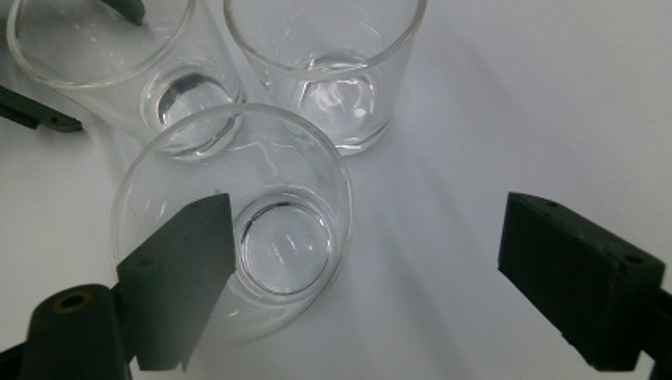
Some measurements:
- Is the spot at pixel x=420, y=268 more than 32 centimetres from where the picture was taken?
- no
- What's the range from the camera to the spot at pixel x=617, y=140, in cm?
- 18.5 centimetres
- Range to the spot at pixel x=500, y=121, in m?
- 0.193 metres
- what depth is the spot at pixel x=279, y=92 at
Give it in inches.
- 6.8 inches
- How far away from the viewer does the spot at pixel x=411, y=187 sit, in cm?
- 18.6 centimetres
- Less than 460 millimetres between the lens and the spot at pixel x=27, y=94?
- yes
